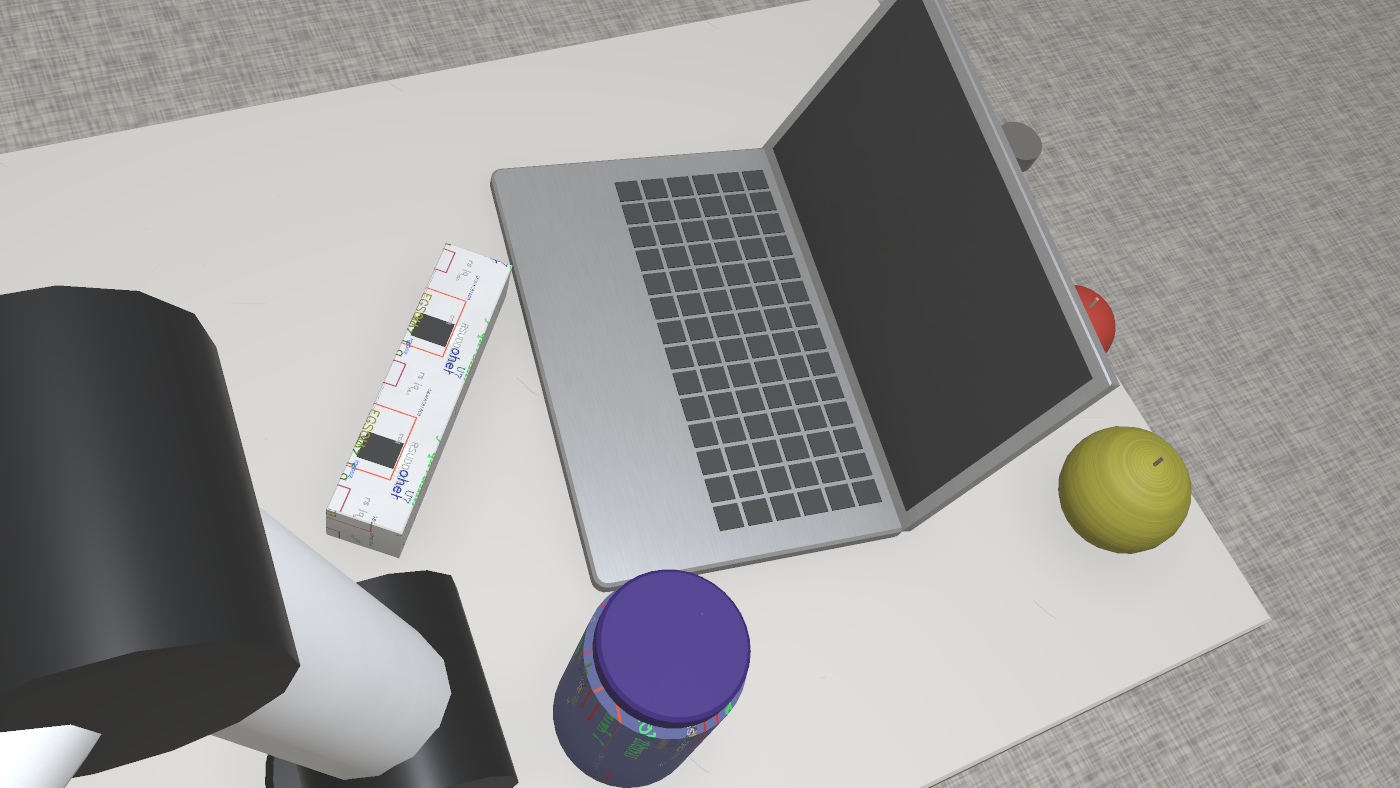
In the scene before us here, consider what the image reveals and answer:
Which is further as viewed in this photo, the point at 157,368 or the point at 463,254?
the point at 463,254

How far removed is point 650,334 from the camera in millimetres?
869

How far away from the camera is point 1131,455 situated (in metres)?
0.836

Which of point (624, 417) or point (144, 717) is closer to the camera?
point (144, 717)

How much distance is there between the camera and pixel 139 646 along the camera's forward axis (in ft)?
0.945

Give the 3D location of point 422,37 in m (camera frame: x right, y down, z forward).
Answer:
(-0.448, -0.575, 2.152)

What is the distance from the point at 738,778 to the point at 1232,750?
1374 millimetres

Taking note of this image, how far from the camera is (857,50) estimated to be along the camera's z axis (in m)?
0.881

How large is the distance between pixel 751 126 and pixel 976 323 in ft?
0.933

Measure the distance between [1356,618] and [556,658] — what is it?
1.689 m

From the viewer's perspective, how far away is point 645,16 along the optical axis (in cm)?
228.9

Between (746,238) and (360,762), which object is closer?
(360,762)

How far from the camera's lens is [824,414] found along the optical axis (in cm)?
87.2

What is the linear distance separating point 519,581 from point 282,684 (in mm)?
437

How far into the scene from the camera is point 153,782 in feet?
2.242

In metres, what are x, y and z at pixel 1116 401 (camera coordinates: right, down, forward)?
(0.296, 0.005, 0.949)

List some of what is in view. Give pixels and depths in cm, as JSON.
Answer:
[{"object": "box", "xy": [418, 403], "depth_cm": 77.8}, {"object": "jar", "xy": [651, 678], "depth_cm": 63.4}]

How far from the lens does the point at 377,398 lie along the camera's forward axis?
773 mm
